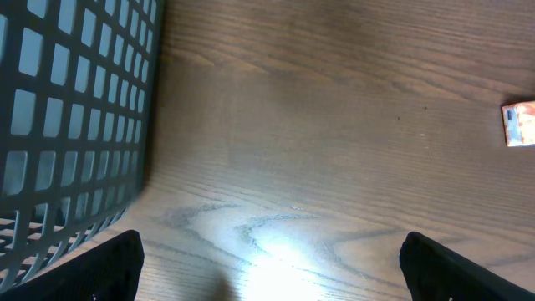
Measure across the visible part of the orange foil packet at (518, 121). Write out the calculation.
Physical span ~ 5.3 cm
Edge pixels: (518, 103), (520, 145)
Span in the image = sqrt((520 - 518)**2 + (145 - 103)**2) = 42 px
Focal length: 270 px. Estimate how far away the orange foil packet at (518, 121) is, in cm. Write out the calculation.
Depth = focal length * physical span / span in the image = 270 * 5.3 / 42 = 34.1 cm
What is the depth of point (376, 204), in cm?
36.0
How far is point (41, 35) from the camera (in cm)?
16.3
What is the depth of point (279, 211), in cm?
36.5
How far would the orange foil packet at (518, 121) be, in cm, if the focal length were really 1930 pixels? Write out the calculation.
Depth = focal length * physical span / span in the image = 1930 * 5.3 / 42 = 243.5 cm
